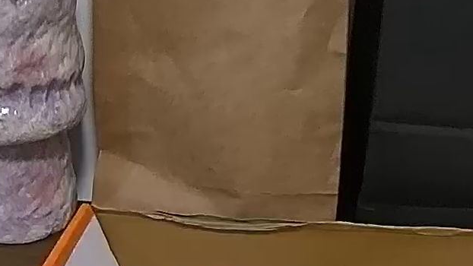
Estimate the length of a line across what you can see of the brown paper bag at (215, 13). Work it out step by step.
Physical size ≈ 20.4 cm
Endpoints: (93, 10), (346, 18)
Apparent size = √((346 - 93)² + (18 - 10)²) = 253 px
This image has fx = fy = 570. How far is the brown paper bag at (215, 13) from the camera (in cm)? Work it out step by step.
Distance = focal length × physical size / apparent size = 570 × 20.4 / 253 = 46.0 cm
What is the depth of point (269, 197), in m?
0.452
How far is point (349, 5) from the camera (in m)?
0.442
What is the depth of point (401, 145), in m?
0.396
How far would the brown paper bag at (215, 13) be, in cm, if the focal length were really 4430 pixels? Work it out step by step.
Distance = focal length × physical size / apparent size = 4430 × 20.4 / 253 = 357.2 cm
